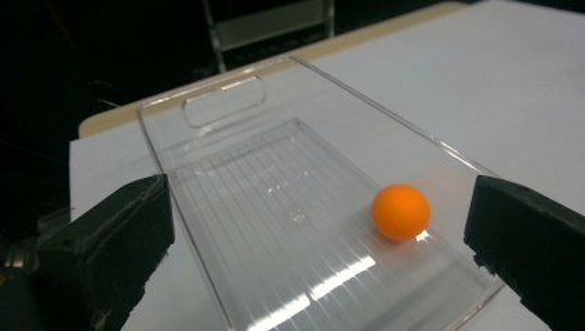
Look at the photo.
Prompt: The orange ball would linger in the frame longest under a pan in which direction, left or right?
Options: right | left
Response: right

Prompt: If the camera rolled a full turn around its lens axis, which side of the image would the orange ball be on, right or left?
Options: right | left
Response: right

